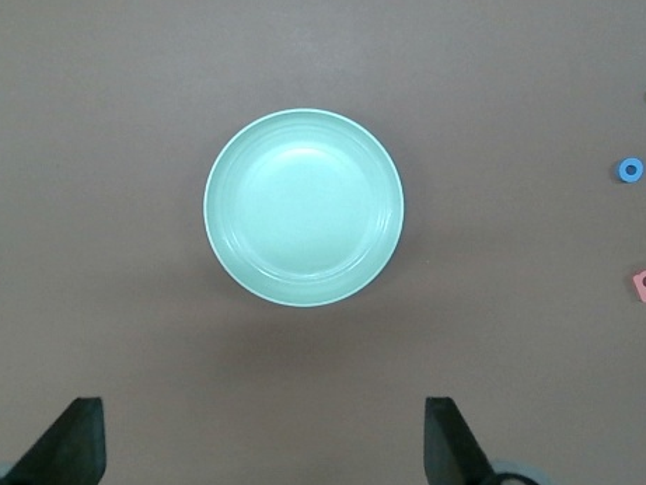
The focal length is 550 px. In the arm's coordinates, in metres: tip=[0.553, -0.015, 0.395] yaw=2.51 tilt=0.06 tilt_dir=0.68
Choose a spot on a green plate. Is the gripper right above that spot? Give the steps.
Green plate: pixel (303, 189)
Spot straight below the gripper: (296, 208)
Offset right in the picture ≈ 0.008 m
Offset up in the picture ≈ 0.020 m
Picture right, in the arm's axes = (cos(yaw), sin(yaw)) = (cos(2.51), sin(2.51)) = (-0.807, 0.590)
Picture up, in the arm's axes = (-sin(yaw), cos(yaw)) = (-0.590, -0.807)
Move = offset right × picture right + offset up × picture up = 0.008 × (-0.807, 0.590) + 0.020 × (-0.590, -0.807) = (-0.018, -0.011) m
Goal = tip + move = (0.553, -0.015) + (-0.018, -0.011) = (0.535, -0.026) m
Length of the move = √((-0.018)² + (-0.011)²) = 0.021 m
Lined up (within 0.02 m)? 0.021 ≥ 0.02, so no
